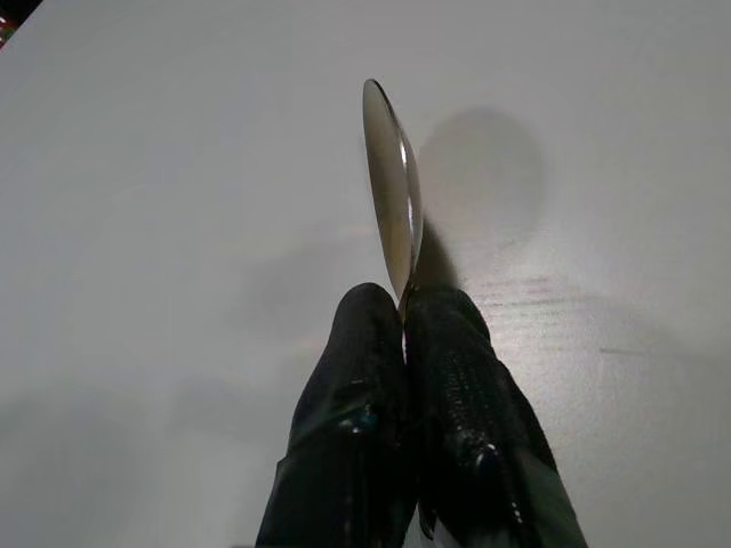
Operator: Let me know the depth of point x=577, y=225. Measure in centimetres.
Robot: The camera is 12.0 centimetres from point x=577, y=225.
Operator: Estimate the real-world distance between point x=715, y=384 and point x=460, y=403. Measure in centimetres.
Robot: Straight line: 6.7 centimetres.
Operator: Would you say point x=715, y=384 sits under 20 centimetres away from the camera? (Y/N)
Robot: Y
